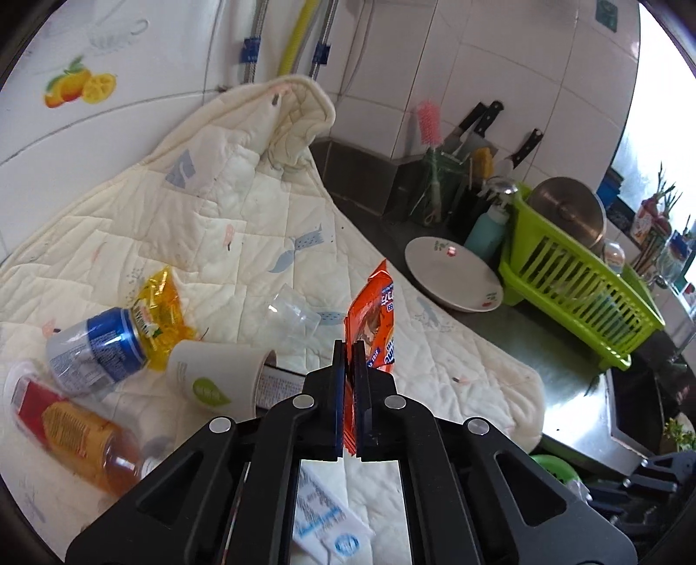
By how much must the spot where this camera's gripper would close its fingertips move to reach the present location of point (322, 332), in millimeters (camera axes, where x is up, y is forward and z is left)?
(-22, 164, 30)

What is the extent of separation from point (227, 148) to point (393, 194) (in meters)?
0.39

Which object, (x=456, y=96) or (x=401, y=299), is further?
(x=456, y=96)

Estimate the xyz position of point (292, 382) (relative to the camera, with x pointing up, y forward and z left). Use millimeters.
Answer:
(-88, 217, 50)

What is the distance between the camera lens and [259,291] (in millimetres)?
311

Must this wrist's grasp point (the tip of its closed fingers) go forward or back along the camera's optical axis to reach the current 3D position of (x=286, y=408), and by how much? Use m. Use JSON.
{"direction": "back", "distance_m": 0.056}

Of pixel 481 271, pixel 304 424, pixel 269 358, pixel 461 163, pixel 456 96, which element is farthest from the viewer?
pixel 456 96

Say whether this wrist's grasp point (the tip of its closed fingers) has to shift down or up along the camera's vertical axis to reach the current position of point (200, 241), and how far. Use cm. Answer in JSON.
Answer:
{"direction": "up", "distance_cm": 7.7}

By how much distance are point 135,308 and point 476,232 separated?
570 millimetres

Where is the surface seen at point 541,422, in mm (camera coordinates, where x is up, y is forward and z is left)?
(-182, 242, -245)

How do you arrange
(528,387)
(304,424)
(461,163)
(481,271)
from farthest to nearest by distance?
1. (461,163)
2. (481,271)
3. (528,387)
4. (304,424)

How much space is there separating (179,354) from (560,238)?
19.19 inches

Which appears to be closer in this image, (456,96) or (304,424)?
(304,424)

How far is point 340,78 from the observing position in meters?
0.45

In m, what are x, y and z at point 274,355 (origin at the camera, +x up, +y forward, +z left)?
(-0.066, 0.223, 0.067)

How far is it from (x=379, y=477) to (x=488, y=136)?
73.1cm

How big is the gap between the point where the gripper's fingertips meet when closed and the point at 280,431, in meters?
0.07

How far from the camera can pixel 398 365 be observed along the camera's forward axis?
28.5cm

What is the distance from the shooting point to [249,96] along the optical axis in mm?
226

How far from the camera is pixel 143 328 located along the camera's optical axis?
19.0 centimetres

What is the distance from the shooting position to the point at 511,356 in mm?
310

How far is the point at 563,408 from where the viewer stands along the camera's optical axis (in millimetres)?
281

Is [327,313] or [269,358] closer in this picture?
[269,358]

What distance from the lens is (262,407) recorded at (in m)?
0.19

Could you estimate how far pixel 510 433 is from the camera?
23.9 centimetres

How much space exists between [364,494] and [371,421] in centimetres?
17.1

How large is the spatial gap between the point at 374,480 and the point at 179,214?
1.057ft
